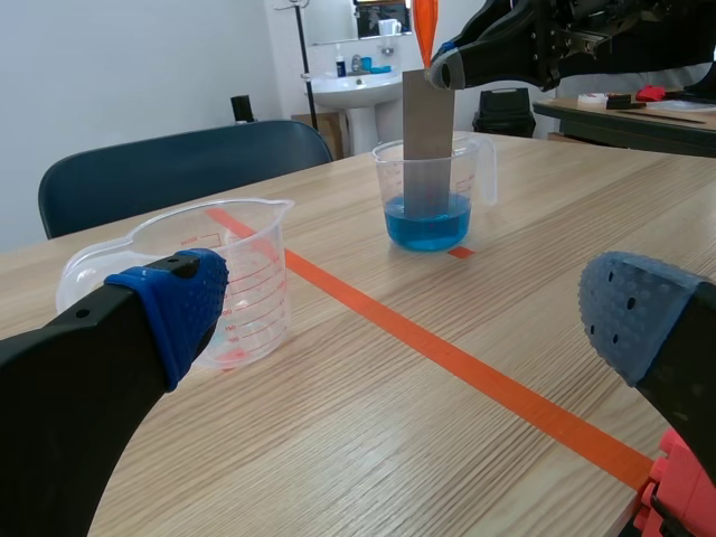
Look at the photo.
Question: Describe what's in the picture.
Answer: A wrist view of a wooden table with an empty clear measuring cup near the left finger, another cup holding blue liquid with a grey strip standing in it, orange tape across the table, and a second robot arm at the top right.

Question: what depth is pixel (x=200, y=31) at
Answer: 82.0 in

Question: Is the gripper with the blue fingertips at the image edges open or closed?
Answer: Open, fingers wide apart.

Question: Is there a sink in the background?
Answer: Yes, there's a white sink against the back wall.

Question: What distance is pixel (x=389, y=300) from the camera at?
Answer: 13.1 in

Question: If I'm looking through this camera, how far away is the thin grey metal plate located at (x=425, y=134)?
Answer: 14.1 in

